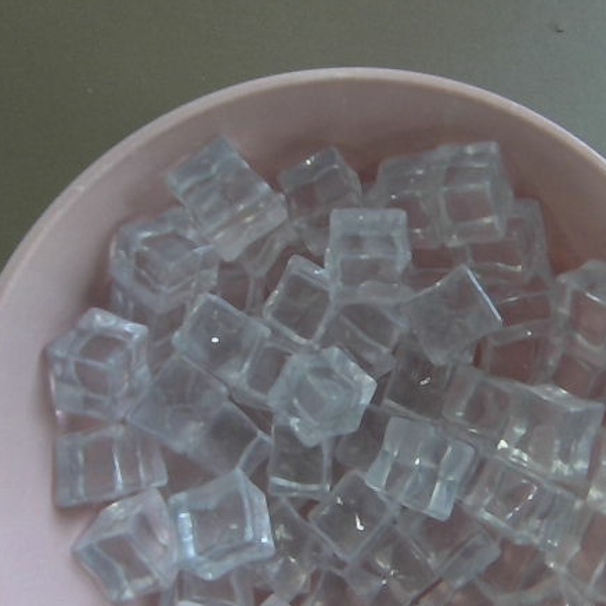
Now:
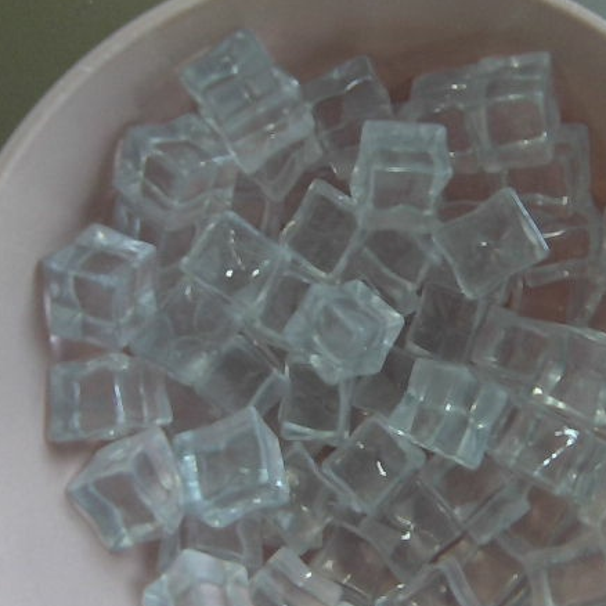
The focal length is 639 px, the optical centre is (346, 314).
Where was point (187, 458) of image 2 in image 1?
[182, 515]
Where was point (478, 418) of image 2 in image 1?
[446, 472]
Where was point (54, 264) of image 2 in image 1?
[57, 351]
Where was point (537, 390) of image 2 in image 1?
[502, 444]
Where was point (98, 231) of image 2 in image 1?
[97, 314]
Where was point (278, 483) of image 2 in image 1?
[264, 539]
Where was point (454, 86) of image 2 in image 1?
[417, 171]
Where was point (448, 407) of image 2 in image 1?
[418, 463]
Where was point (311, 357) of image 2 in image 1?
[293, 420]
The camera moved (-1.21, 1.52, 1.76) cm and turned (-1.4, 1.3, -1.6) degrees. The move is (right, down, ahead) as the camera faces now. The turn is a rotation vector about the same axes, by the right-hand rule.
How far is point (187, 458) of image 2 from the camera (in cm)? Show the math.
Match in image 1: (182, 515)
Lens distortion: small
With the camera's turn undone = (182, 515) rotated by (1.4, -1.3, 1.6) degrees = (162, 494)
Disparity in y = 494 - 458 = 36 px
Pixels from centre = 494 - 314 = 180 px
Depth = (focal length * move down - pixels from centre * move ahead) / disparity = (639 * 1.52 - 180 * 1.76) / 36 = (971.28 - 316.8) / 36 = 654.48 / 36 = 18.2 cm
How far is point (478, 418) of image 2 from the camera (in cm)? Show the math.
Match in image 1: (446, 472)
Lens distortion: small
With the camera's turn undone = (446, 472) rotated by (1.4, -1.3, 1.6) degrees = (426, 458)
Disparity in x = 426 - 478 = -52 px
Pixels from centre = 426 - 346 = 80 px
Depth = (focal length * move right - pixels from centre * move ahead) / disparity = (639 * (-1.21) - 80 * 1.76) / (-52) = (-773.19 - 140.8) / (-52) = -913.99 / (-52) = 17.6 cm
